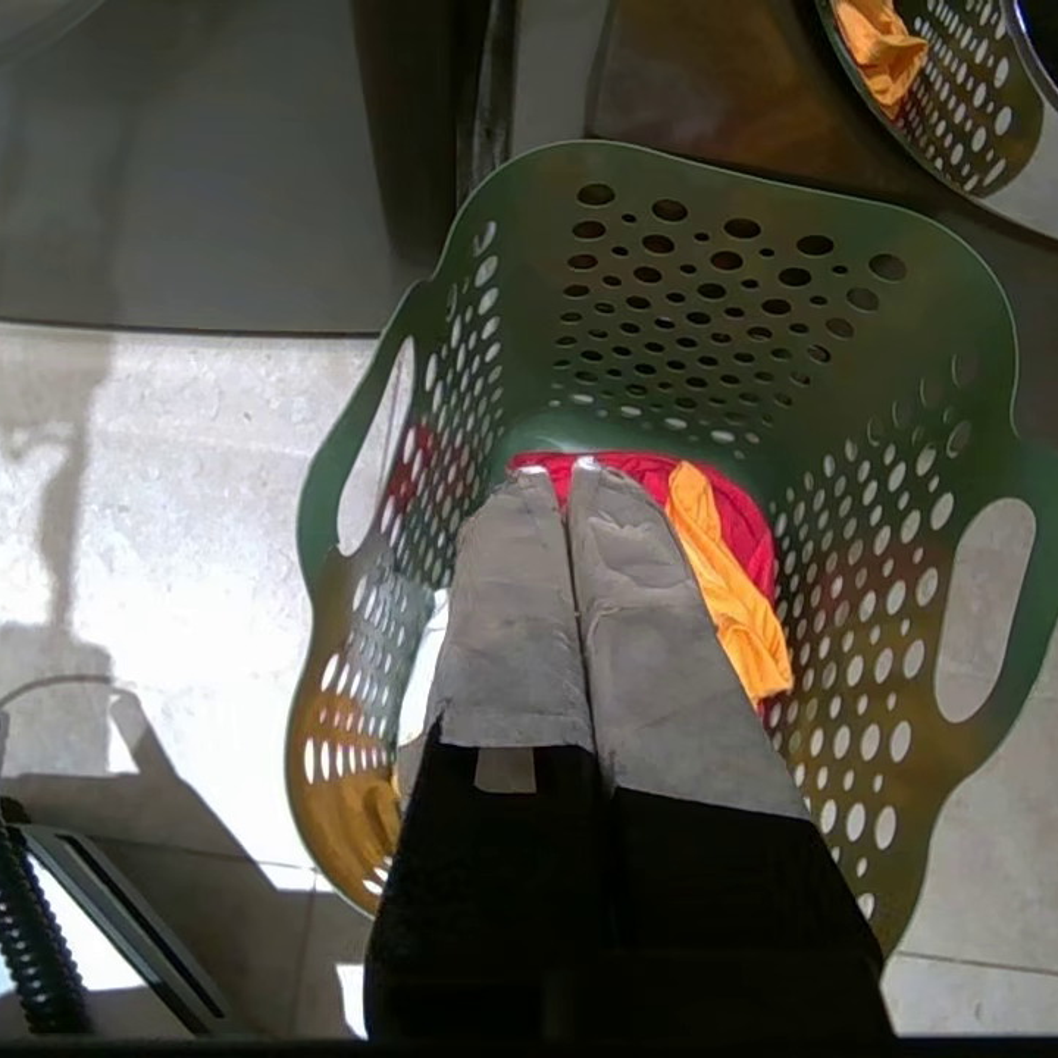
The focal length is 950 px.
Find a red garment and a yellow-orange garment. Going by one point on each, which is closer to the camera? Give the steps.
Red garment: pixel (745, 526), depth ≈ 64.0 cm
Yellow-orange garment: pixel (751, 634), depth ≈ 57.0 cm
Compare the depths: 57.0 < 64.0
Closer to the camera: yellow-orange garment
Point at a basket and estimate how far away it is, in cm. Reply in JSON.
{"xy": [673, 306], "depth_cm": 58.1}
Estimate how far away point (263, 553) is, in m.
0.740
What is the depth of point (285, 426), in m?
0.768
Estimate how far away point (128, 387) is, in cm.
77.5
